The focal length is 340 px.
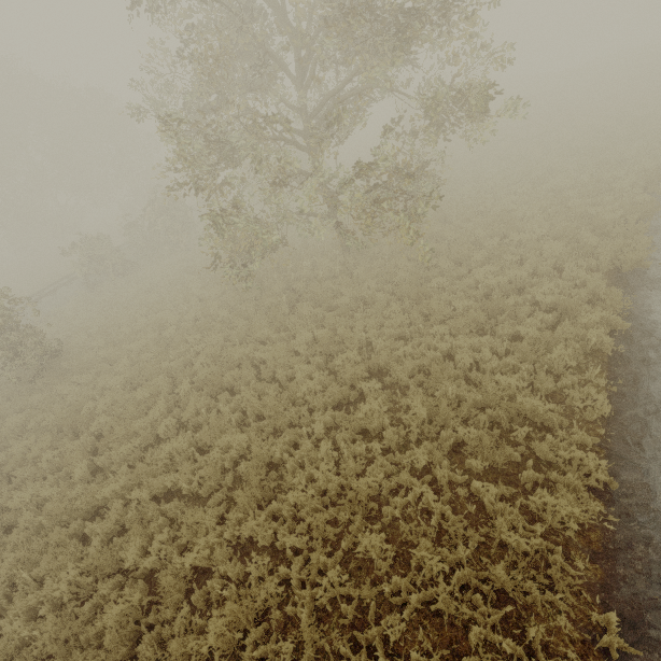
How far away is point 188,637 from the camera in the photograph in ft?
16.9

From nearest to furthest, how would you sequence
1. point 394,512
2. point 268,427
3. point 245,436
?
point 394,512
point 245,436
point 268,427

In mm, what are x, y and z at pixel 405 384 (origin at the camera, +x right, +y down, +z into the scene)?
(1846, 1335, 8493)

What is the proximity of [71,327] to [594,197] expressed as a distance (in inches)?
893

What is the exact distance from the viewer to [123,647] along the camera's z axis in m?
5.48

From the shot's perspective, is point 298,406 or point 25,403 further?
point 25,403

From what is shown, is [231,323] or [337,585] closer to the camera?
[337,585]

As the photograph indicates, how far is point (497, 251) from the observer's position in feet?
36.6

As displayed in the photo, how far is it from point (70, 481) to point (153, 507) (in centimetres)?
319

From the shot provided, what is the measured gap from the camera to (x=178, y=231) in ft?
74.5

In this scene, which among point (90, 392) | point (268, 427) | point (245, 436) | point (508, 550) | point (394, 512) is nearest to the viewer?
point (508, 550)

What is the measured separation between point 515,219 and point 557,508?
428 inches

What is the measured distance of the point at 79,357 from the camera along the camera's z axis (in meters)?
13.5

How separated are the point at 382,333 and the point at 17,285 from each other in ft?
106

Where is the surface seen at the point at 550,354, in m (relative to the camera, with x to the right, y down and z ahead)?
(4.65, 0.51, 7.24)

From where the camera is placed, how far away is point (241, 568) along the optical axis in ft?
20.0

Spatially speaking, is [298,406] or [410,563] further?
[298,406]

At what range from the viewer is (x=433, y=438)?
280 inches

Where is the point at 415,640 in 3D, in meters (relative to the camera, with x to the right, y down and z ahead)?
(1.16, 4.26, 4.79)

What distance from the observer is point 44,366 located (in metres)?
13.8

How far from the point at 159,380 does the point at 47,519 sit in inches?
164

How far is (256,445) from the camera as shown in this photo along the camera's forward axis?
7517 millimetres

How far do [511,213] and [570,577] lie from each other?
12.0 m
